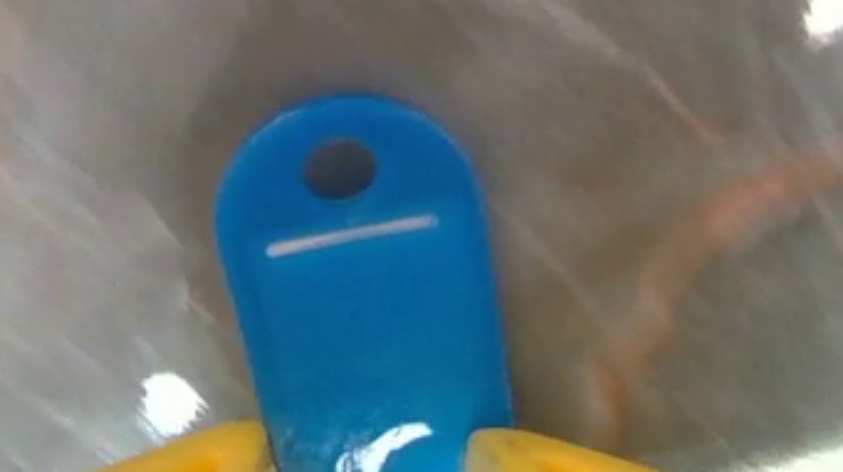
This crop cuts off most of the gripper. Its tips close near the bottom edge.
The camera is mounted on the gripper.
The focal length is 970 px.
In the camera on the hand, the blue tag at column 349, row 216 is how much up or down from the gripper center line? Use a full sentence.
The up/down offset of the blue tag from the tool axis, in the tool frame, is 1.2 in up.
